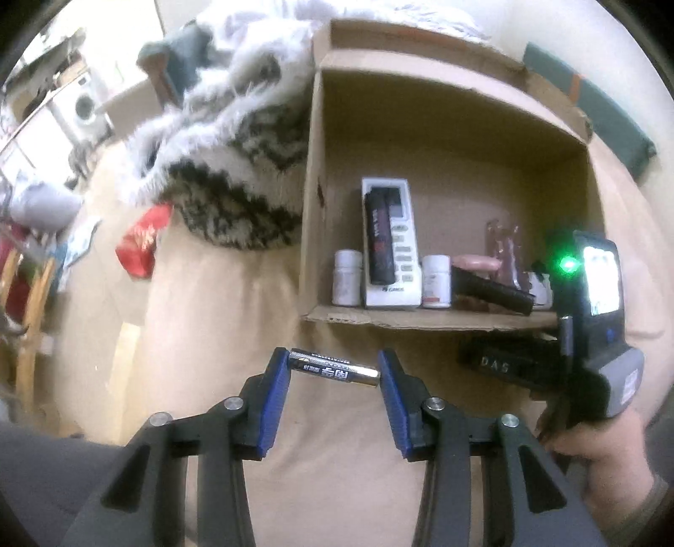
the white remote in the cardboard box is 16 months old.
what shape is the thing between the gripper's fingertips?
it's a thin cylinder.
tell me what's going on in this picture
a gripper with blue fingertips holds a battery in front of an open cardboard box with a white remote and small white bottles in it, while a hand on the right holds a device with a lit screen and a green light.
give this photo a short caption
gripper holding a battery by a cardboard box
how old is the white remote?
16 months
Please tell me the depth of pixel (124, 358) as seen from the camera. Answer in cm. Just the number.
52.1
